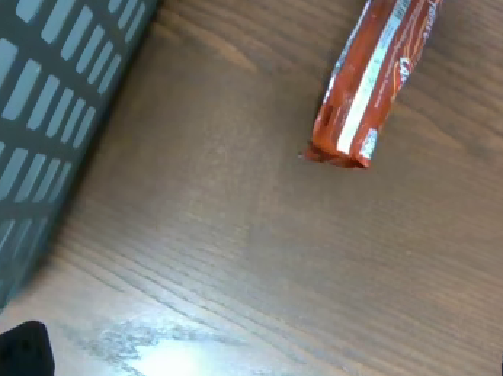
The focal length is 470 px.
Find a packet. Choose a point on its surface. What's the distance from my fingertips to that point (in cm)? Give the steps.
Where the fingertips would meet: pixel (270, 350), depth ≈ 9.5 cm
Packet: pixel (380, 57), depth ≈ 31.0 cm
Forward = object depth - fingertip depth = 31.0 - 9.5 = 21.5 cm
Right of the fingertips ≈ 7.0 cm
Down from the fingertips ≈ -11.7 cm
Straight-line distance = √(forward² + right² + down²) = √(21.5² + 7.0² + (-11.7)²) = 25.5 cm
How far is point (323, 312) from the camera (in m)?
0.33
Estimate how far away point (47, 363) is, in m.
0.10
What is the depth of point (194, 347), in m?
0.32
